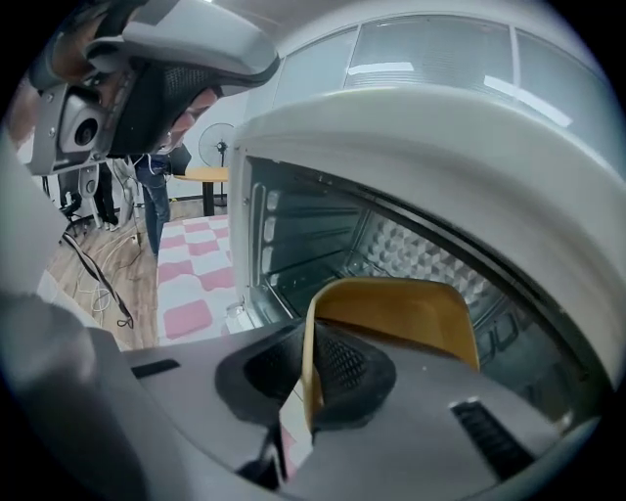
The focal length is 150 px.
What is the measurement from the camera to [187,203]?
6.904ft

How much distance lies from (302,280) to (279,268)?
64 mm

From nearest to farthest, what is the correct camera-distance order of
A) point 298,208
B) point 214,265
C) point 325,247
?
point 298,208
point 325,247
point 214,265

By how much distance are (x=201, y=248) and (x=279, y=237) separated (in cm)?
29.4

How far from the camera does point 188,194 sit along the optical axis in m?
2.170

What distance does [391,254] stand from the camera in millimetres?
267

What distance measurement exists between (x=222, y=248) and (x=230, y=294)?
0.530 feet

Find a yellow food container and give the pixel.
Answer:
[397,313]

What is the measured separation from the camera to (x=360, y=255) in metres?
0.323

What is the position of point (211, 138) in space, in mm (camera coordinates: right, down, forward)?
(-1715, -1836, 1842)

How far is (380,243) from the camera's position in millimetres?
283

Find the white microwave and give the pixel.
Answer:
(411, 148)

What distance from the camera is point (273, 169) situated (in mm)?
132

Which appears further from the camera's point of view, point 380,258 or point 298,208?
point 380,258

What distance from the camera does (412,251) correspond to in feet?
0.771

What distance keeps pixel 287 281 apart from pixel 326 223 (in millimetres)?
112

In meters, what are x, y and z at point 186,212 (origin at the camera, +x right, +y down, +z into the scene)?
(-1.965, -0.536, 1.825)

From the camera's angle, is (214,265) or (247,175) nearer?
(247,175)

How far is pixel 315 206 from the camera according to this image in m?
0.195
